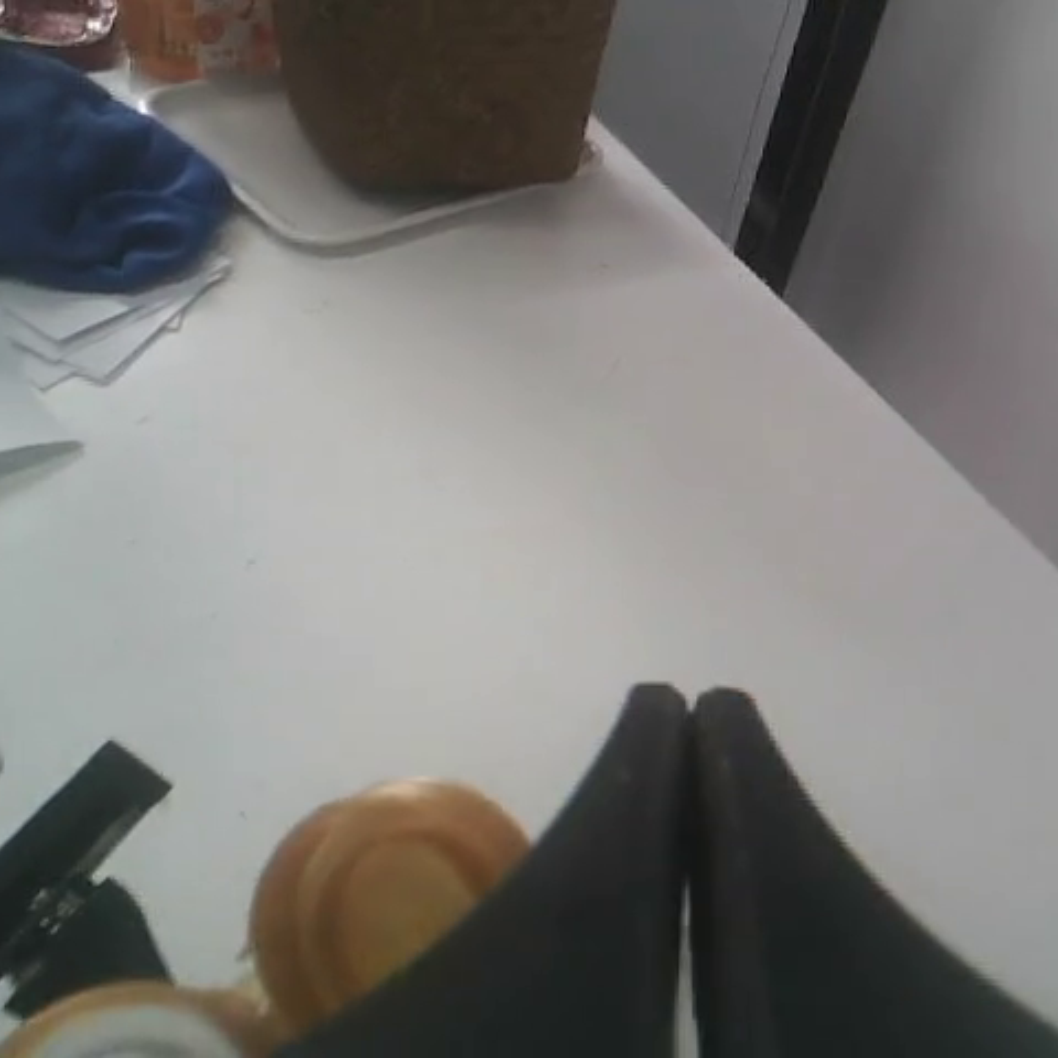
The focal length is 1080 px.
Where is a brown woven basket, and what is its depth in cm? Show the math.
Pixel: (415, 93)
Edges: (289, 95), (591, 95)
Size in the image = 591 - 289 = 302 px
True size ≈ 19.0 cm
Distance from the camera = focal length · true size / size in the image = 1080 · 19.0 / 302 = 67.9 cm
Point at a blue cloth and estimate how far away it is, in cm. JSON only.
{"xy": [102, 203], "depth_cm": 62.6}
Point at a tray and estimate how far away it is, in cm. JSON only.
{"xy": [239, 120], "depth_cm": 73.2}
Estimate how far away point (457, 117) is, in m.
0.68
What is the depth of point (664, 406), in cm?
62.2
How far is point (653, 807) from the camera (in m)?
0.09
